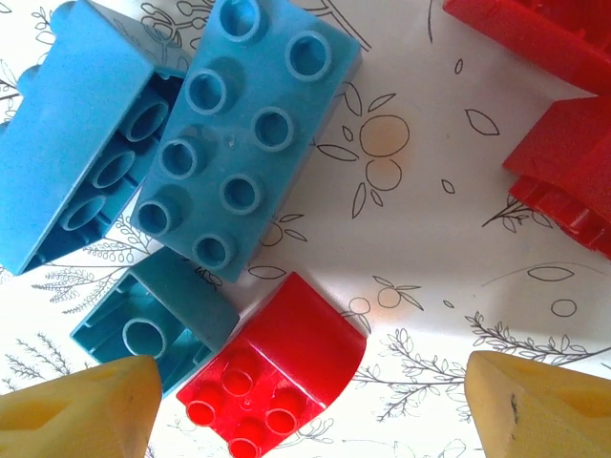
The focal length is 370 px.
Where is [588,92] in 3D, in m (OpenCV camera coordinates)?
(0.066, -0.032, 0.087)

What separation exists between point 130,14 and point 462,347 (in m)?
0.132

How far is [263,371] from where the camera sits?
101 mm

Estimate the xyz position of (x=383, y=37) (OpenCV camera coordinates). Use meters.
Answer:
(0.018, -0.047, 0.091)

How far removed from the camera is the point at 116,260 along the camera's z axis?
0.397 feet

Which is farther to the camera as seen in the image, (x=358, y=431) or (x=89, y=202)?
(x=358, y=431)

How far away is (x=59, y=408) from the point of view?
6.9cm

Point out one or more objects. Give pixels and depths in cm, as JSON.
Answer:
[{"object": "red brick", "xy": [272, 377], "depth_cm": 10.2}]

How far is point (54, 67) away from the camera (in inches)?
2.89

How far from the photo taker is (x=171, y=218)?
0.087 meters

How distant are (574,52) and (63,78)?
0.099m

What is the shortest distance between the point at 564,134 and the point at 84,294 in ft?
0.476

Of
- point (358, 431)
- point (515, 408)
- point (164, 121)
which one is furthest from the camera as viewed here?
point (358, 431)

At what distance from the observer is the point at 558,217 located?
72 millimetres

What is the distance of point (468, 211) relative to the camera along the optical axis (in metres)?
0.099

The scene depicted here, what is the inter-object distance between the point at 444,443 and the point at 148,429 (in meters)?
0.092

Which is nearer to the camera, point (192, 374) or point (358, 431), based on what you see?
point (192, 374)

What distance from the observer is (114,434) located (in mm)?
73
